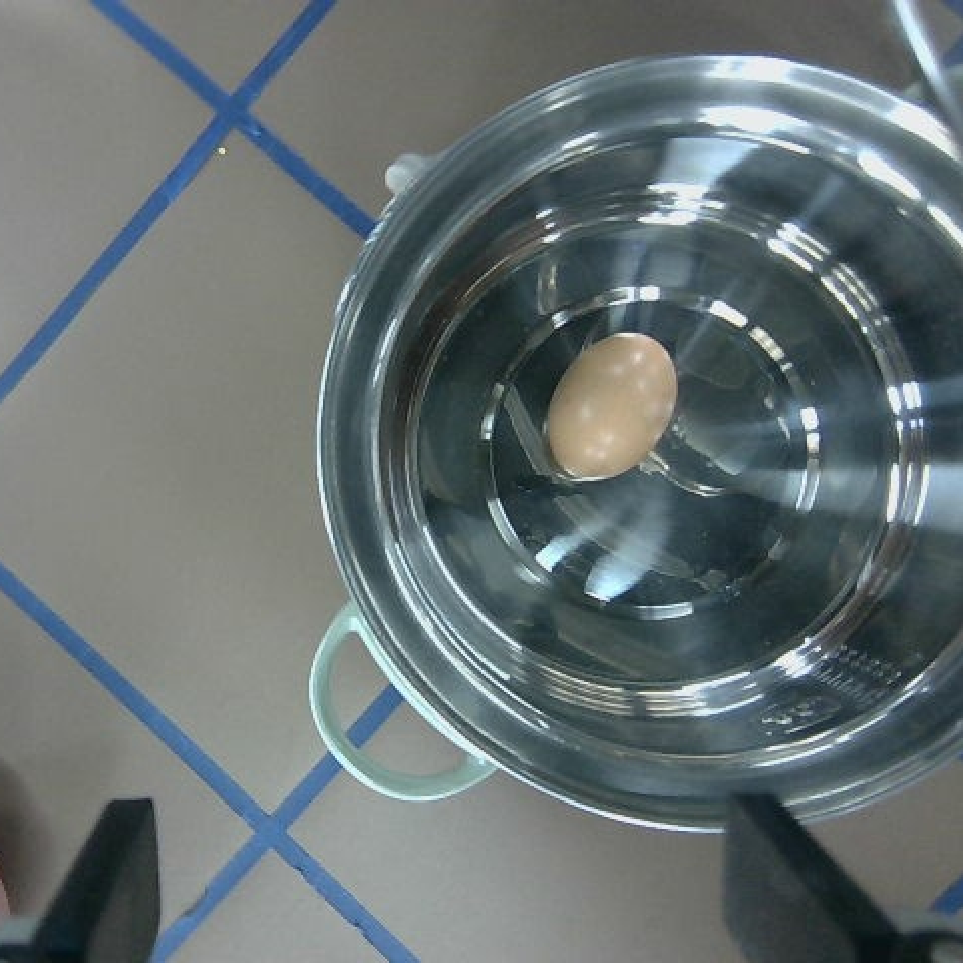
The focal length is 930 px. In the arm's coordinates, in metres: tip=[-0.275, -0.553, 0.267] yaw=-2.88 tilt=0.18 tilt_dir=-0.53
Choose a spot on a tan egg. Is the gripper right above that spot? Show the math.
Tan egg: pixel (612, 402)
Spot straight below the gripper: (456, 674)
Offset right in the image ≈ 0.058 m
Offset up in the image ≈ 0.091 m
Image right, in the arm's axes = (cos(yaw), sin(yaw)) = (cos(-2.88), sin(-2.88)) = (-0.966, -0.259)
Image up, in the arm's axes = (-sin(yaw), cos(yaw)) = (0.259, -0.966)
Move = offset right × image right + offset up × image up = 0.058 × (-0.966, -0.259) + 0.091 × (0.259, -0.966) = (-0.032, -0.103) m
New position = tip + move = (-0.275, -0.553) + (-0.032, -0.103) = (-0.307, -0.656) m
Distance to move = √((-0.032)² + (-0.103)²) = 0.108 m
Lined up (within 0.02 m)? 0.108 ≥ 0.02, so no
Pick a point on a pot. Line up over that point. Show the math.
Pot: pixel (755, 610)
Spot straight below the gripper: (456, 674)
Offset right in the image ≈ 0.115 m
Offset up in the image ≈ 0.011 m
Image right, in the arm's axes = (cos(yaw), sin(yaw)) = (cos(-2.88), sin(-2.88)) = (-0.966, -0.259)
Image up, in the arm's axes = (-sin(yaw), cos(yaw)) = (0.259, -0.966)
Move = offset right × image right + offset up × image up = 0.115 × (-0.966, -0.259) + 0.011 × (0.259, -0.966) = (-0.108, -0.040) m
New position = tip + move = (-0.275, -0.553) + (-0.108, -0.040) = (-0.383, -0.593) m
Distance to move = √((-0.108)² + (-0.040)²) = 0.115 m
Lined up to begin with (within 0.02 m)? 0.115 ≥ 0.02, so no
